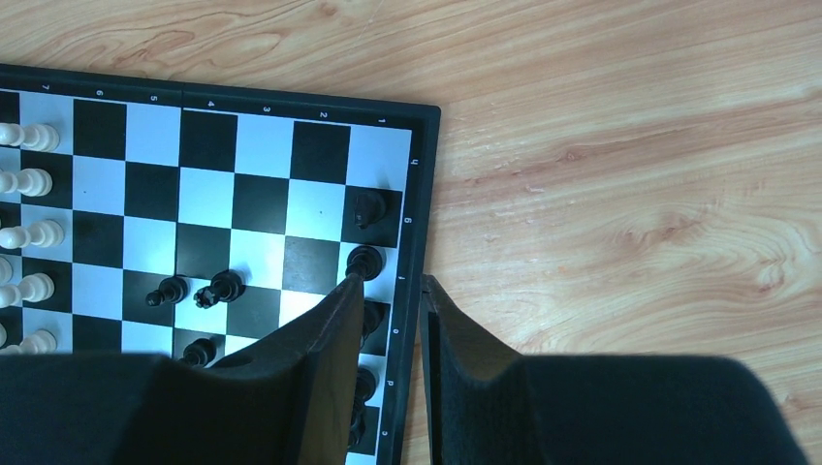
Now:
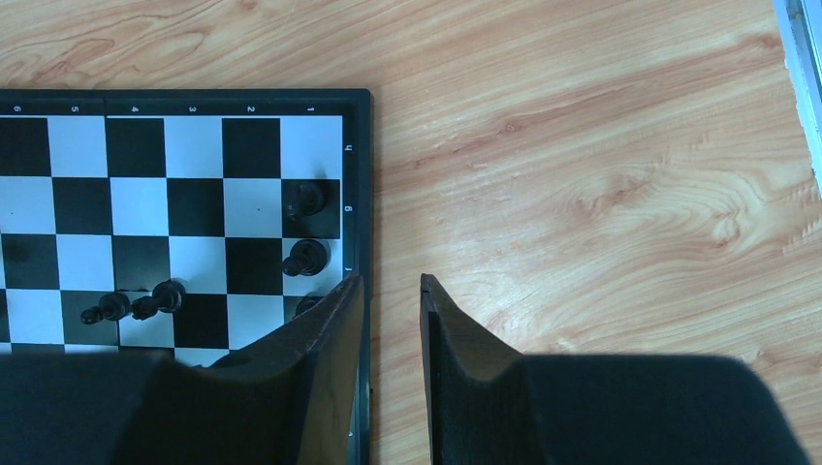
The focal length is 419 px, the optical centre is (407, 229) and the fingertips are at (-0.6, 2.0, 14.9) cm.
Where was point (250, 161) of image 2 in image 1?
[317, 165]
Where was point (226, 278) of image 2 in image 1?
[282, 274]
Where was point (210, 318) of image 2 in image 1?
[263, 310]
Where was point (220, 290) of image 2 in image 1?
[275, 285]
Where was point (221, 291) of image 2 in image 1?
[276, 286]
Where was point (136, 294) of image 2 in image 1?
[194, 280]
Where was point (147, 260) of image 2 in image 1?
[208, 249]
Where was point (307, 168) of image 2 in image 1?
[372, 177]
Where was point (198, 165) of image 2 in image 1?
[266, 163]
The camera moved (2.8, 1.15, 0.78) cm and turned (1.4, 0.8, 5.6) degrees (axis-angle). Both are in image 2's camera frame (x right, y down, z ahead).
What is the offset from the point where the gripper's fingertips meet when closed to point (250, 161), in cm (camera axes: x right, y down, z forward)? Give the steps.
In image 1: (317, 165)
Lens distortion: small
Corrected for the turn = (317, 165) rotated by (-1.4, -0.8, -5.6) degrees = (306, 185)
Disparity in x = 306 − 250 = 56 px
Pixels from centre = 306 − 407 = -101 px
Depth = (focal length × move right − pixels from centre × move ahead) ÷ disparity = (419 × 2.8 − (-101) × 0.78) ÷ 56 = (1173.2 − (-78.78)) ÷ 56 = 1251.98 ÷ 56 = 22.4 cm
Right of the camera = (x − centre x) × depth ÷ focal length = (250 − 407) × 22.4 ÷ 419 = -8.4 cm
Down from the camera = (y − centre y) × depth ÷ focal length = (161 − 229) × 22.4 ÷ 419 = -3.6 cm
From the fingertips = (right, down, depth) − fingertips = (-8.4, -3.6, 22.4) − (-0.6, 2.0, 14.9) = (-7.8, -5.6, 7.5) cm
Between the fingers? no
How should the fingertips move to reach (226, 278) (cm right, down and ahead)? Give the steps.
In image 1: (282, 274)
Lens distortion: small
Corrected for the turn = (282, 274) rotated by (-1.4, -0.8, -5.6) degrees = (281, 297)
Disparity in x = 281 − 226 = 55 px
Pixels from centre = 281 − 407 = -126 px
Depth = (focal length × move right − pixels from centre × move ahead) ÷ disparity = (419 × 2.8 − (-126) × 0.78) ÷ 55 = (1173.2 − (-98.28)) ÷ 55 = 1271.48 ÷ 55 = 23.1 cm
Right of the camera = (x − centre x) × depth ÷ focal length = (226 − 407) × 23.1 ÷ 419 = -10.0 cm
Down from the camera = (y − centre y) × depth ÷ focal length = (278 − 229) × 23.1 ÷ 419 = 2.7 cm
From the fingertips = (right, down, depth) − fingertips = (-10.0, 2.7, 23.1) − (-0.6, 2.0, 14.9) = (-9.4, 0.7, 8.2) cm
Between the fingers? no
